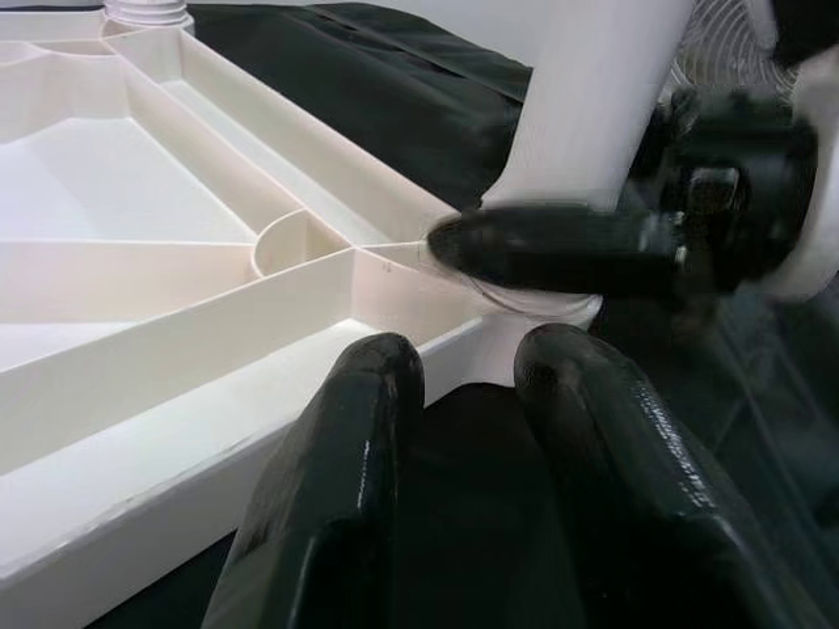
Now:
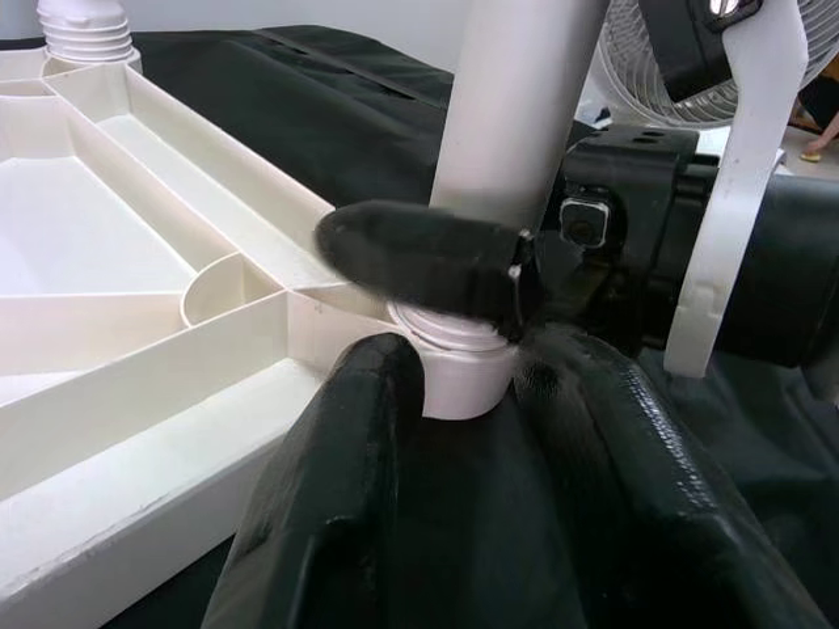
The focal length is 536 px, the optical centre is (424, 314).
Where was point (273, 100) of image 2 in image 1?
[326, 72]
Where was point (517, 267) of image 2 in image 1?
moved
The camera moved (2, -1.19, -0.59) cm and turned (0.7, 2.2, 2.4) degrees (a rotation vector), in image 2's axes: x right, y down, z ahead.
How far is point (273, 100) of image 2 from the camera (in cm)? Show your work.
Same point in image 1: (326, 72)
Lens distortion: small
Without the rotation = (326, 72) rotated by (-0.7, -2.2, -2.4) degrees = (295, 83)
Parallax in x = 295 - 273 = 22 px
Pixels from centre = 295 - 424 = -129 px
Depth = (focal length * move right - pixels from centre * move ahead) / parallax = (536 * 2 - (-129) * (-0.59)) / 22 = (1072 - 76.11) / 22 = 995.89 / 22 = 45.3 cm
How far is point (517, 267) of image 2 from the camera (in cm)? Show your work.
Same point in image 1: it moved, so can't triangulate
Estimated depth ≈ 12.3 cm
